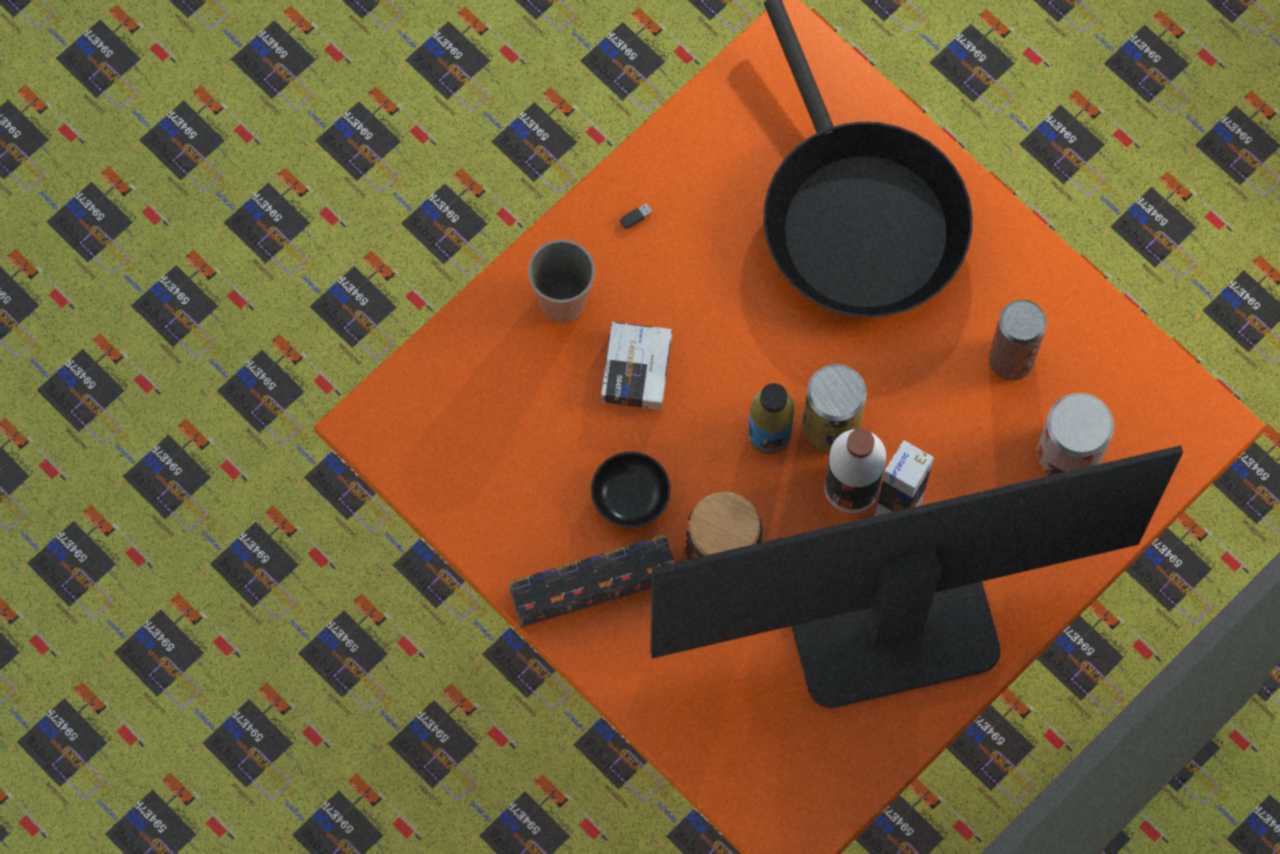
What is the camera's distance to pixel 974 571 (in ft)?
13.079

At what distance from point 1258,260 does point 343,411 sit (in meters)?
1.540

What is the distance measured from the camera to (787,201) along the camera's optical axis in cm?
425.6

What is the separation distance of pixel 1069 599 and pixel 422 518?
731mm

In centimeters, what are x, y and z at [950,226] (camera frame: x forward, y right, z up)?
(424.6, 35.8, 23.1)

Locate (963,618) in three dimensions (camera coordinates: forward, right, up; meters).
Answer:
(4.105, 0.360, -0.213)

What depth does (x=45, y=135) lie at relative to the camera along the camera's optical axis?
16.999ft

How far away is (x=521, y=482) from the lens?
13.654ft

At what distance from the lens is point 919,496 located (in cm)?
407.8

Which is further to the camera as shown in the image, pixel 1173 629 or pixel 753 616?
pixel 1173 629

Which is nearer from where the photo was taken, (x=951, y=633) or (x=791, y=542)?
(x=791, y=542)

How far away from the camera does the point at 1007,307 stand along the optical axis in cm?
408.7

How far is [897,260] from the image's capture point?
13.914 ft

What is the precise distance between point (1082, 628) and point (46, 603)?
1.398 meters

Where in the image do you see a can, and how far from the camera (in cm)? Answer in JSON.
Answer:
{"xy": [1075, 434], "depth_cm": 406.6}

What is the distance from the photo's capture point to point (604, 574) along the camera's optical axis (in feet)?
13.408

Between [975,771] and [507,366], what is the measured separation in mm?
1063

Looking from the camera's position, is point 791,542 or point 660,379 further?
point 660,379
